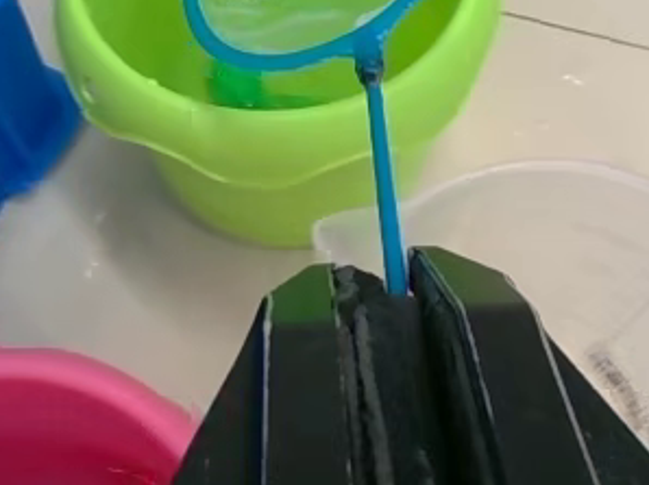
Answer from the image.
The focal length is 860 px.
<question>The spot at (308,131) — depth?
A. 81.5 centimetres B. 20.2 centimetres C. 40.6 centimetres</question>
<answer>B</answer>
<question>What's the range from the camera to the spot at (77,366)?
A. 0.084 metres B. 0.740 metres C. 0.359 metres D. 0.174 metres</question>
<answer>D</answer>
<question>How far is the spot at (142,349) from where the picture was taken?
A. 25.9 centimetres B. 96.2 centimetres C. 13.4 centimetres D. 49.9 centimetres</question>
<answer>A</answer>
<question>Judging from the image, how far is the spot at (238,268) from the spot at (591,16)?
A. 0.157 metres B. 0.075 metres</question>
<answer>A</answer>
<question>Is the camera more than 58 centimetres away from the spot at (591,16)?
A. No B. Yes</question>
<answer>A</answer>
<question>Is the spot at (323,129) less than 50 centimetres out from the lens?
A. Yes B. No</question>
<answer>A</answer>
